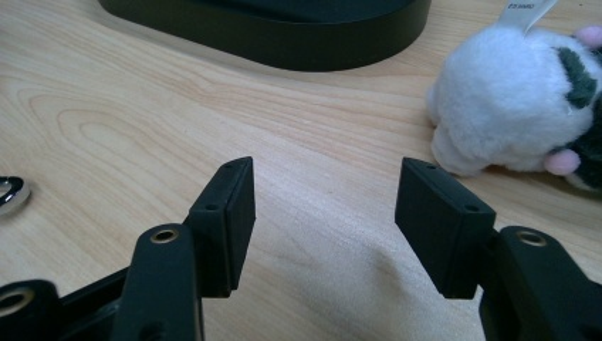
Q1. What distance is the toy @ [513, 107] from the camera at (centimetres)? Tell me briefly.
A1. Its depth is about 10.7 cm.

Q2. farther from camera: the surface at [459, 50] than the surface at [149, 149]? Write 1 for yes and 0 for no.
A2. 0

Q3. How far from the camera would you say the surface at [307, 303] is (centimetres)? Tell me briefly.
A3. It's 10.8 cm away.

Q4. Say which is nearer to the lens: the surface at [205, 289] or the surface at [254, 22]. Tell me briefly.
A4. That's the surface at [205, 289].

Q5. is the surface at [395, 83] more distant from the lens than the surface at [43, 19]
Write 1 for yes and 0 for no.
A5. 0

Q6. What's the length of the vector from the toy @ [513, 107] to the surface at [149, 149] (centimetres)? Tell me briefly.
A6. Looks like 15.9 cm.

